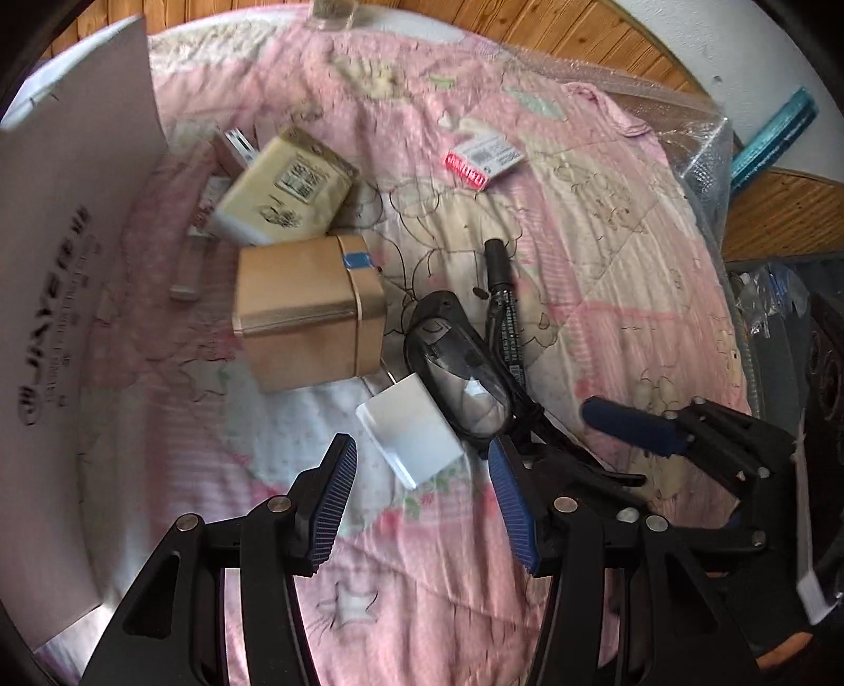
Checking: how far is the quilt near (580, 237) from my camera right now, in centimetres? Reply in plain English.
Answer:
The quilt sits 24.0 centimetres from the camera.
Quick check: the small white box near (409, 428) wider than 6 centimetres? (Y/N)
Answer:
N.
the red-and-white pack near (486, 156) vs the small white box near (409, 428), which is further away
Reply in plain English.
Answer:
Comparing how far the red-and-white pack near (486, 156) and the small white box near (409, 428) are from the camera, the farther is the red-and-white pack.
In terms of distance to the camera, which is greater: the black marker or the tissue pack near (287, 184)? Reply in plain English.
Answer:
From the camera's viewpoint, the farther of the black marker and the tissue pack near (287, 184) is the black marker.
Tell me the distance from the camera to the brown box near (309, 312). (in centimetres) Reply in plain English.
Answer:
Along the camera's viewing axis, the brown box near (309, 312) is 10.3 centimetres out.
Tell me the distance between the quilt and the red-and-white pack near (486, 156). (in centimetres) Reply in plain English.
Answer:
The estimated distance from the red-and-white pack near (486, 156) to the quilt is 10.5 centimetres.
